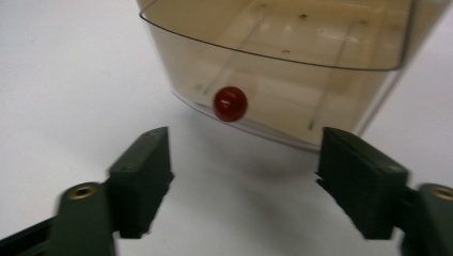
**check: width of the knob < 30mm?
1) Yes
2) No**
1)

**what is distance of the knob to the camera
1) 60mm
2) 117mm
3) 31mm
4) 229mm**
2)

